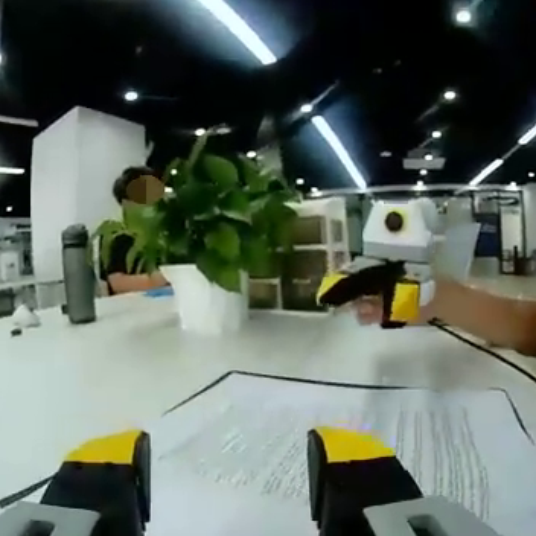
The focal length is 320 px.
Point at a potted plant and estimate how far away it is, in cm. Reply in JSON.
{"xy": [218, 230], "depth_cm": 47.9}
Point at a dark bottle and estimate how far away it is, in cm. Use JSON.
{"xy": [76, 253], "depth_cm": 69.3}
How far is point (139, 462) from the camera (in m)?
0.083
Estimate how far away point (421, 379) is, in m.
0.291
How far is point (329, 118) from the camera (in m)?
3.819
